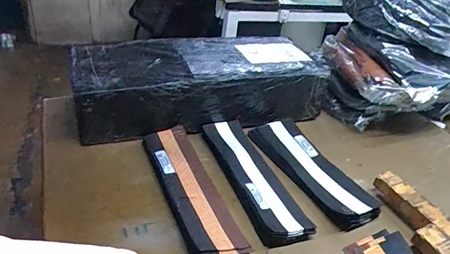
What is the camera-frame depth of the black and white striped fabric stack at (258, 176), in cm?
63.9
